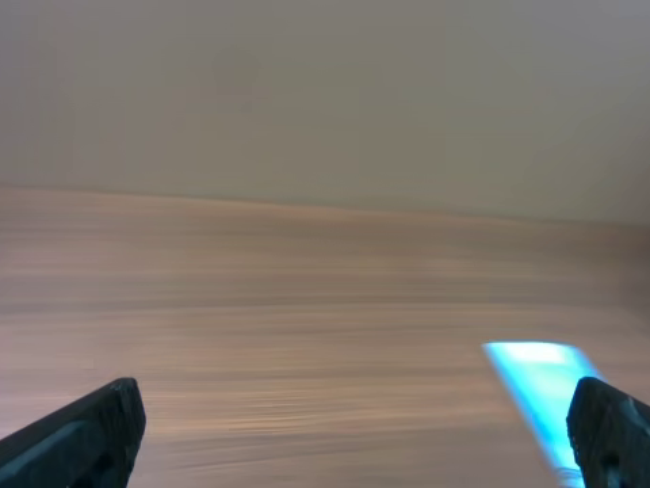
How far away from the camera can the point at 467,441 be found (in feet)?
1.001

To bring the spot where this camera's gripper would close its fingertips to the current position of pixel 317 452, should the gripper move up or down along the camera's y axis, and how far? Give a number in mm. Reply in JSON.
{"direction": "down", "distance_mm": 102}

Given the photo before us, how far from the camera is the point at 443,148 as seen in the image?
0.630 meters

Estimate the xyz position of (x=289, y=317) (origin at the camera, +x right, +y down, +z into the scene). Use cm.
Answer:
(-3.2, 6.8, 40.9)

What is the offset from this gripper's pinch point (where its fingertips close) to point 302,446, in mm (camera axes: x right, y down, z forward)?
(-21, 100, 197)

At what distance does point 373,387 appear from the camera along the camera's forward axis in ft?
1.126

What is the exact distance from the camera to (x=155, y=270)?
456 millimetres

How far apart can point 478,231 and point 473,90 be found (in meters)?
0.199

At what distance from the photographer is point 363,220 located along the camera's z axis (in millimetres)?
617

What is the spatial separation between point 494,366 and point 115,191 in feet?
1.703

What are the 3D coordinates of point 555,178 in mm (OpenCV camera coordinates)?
(371, -106, 676)

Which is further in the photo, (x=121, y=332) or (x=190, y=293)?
(x=190, y=293)

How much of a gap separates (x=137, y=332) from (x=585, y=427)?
0.356 m

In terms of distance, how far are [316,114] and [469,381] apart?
39.0 cm

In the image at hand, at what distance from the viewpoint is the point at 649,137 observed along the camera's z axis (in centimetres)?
65.9

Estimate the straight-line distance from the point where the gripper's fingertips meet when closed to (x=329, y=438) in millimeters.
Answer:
226

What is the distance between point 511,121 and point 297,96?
0.311 meters

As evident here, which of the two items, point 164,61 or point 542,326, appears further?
point 164,61

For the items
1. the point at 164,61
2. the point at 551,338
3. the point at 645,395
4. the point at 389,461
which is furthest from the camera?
the point at 164,61

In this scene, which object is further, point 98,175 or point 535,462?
point 98,175

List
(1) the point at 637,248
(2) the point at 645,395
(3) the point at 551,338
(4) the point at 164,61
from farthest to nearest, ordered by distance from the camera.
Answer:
(1) the point at 637,248 > (4) the point at 164,61 > (3) the point at 551,338 > (2) the point at 645,395

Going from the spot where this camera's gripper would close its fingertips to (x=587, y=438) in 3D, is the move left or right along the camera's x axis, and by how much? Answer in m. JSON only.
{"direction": "right", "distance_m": 0.047}

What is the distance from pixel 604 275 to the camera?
1.814 feet

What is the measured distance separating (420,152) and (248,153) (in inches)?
9.55

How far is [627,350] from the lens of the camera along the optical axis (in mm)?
416

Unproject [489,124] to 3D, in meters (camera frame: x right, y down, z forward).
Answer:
(0.239, -0.174, 0.619)

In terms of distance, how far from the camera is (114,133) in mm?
572
